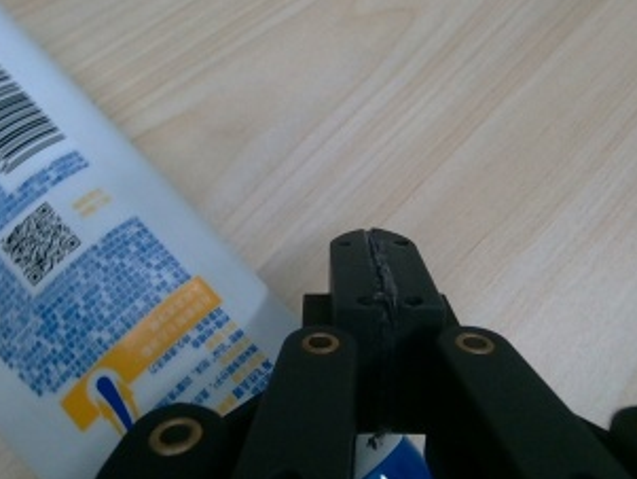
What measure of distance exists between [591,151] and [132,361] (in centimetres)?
15.7

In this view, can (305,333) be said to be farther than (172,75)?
No

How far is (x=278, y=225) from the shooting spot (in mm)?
137

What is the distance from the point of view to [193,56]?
153 mm

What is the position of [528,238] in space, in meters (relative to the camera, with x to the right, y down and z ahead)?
(0.066, 0.000, 0.143)

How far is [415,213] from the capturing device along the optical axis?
14.2 cm

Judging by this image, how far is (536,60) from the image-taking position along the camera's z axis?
16.7cm

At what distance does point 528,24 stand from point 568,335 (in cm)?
11.7

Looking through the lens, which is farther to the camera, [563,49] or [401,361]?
[563,49]

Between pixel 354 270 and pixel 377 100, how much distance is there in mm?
85

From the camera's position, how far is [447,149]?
0.495ft

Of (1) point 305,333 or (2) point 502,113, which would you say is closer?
(1) point 305,333

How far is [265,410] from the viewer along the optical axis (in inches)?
2.26

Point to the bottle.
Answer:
[39,238]

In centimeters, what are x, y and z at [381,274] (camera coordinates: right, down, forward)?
(1.2, 0.7, 8.7)

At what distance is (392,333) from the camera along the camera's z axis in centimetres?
7.8

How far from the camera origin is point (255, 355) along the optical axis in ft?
0.298

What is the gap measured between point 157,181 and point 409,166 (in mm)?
77
